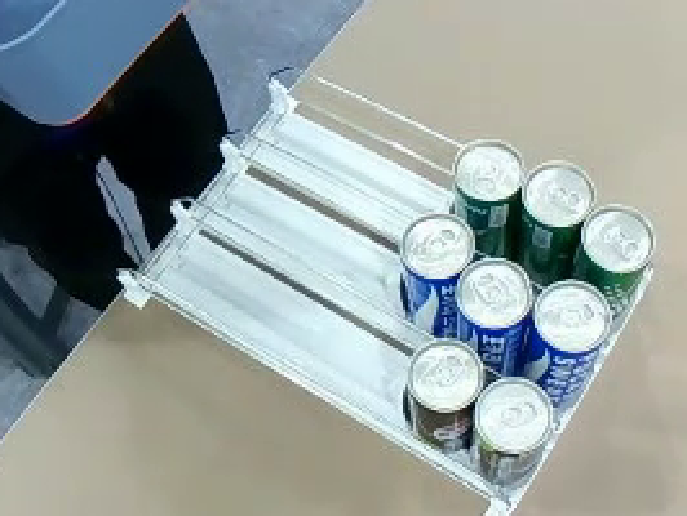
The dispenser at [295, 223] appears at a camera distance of 0.814m.
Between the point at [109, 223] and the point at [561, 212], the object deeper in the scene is the point at [109, 223].
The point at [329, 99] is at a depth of 0.871m.
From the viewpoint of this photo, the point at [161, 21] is 0.619m away.
